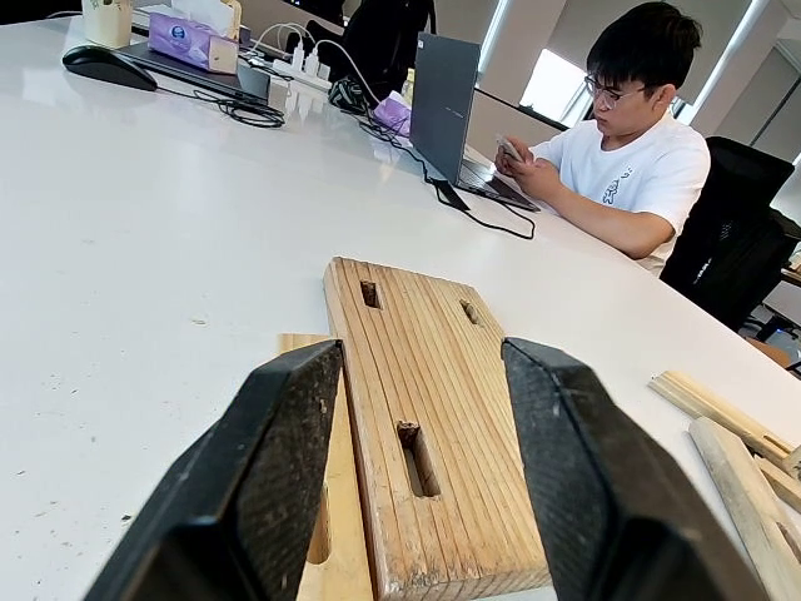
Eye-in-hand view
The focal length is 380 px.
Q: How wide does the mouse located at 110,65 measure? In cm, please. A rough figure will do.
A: About 4 centimetres.
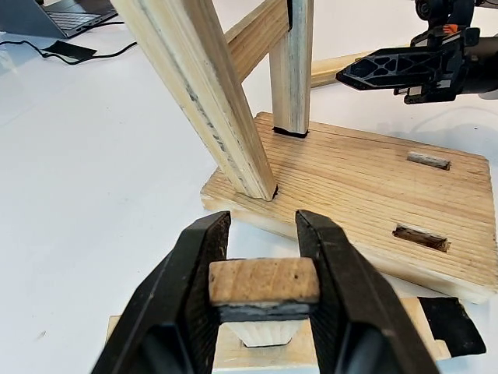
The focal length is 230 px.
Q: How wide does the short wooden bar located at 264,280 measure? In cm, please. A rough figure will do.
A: About 2 centimetres.
